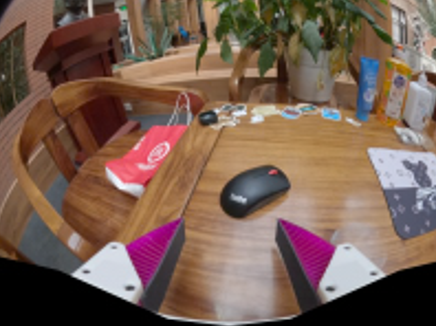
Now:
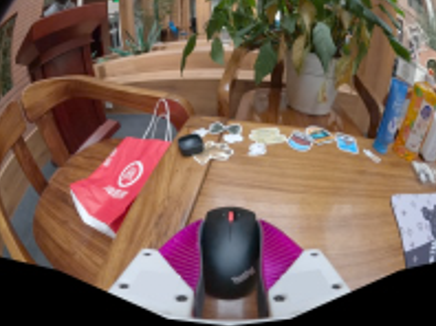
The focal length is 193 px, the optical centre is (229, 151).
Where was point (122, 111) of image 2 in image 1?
[141, 113]
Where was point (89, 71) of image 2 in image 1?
[110, 75]
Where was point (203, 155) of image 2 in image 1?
[217, 124]
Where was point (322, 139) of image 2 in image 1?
[309, 112]
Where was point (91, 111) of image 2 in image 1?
[114, 112]
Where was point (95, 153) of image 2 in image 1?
[124, 142]
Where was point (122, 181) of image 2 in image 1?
[151, 158]
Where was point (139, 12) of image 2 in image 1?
[148, 18]
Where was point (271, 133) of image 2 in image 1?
[269, 108]
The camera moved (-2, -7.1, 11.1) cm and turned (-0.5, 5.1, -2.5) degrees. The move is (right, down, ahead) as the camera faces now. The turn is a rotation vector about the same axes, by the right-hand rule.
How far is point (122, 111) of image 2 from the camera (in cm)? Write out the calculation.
Match in image 1: (141, 113)
Lens distortion: too large to triangulate
Estimated depth ≈ 178.6 cm
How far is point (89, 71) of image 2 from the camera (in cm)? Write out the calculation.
Match in image 1: (110, 75)
Lens distortion: too large to triangulate
Estimated depth ≈ 101.6 cm
